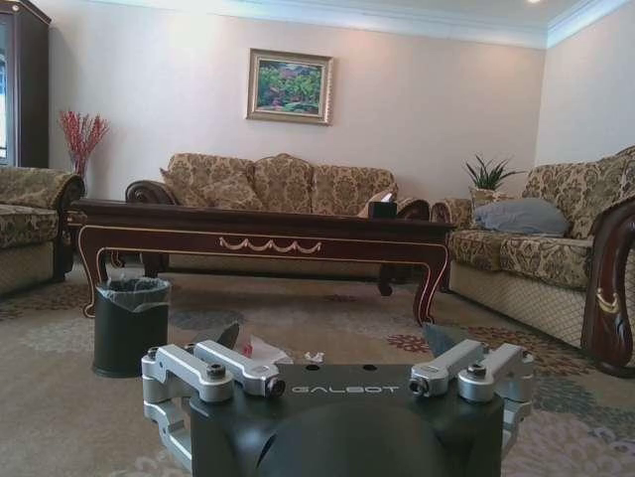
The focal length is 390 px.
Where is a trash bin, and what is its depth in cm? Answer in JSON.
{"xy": [131, 307], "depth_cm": 115.4}
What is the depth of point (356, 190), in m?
3.528
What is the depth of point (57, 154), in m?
3.576
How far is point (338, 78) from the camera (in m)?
3.764
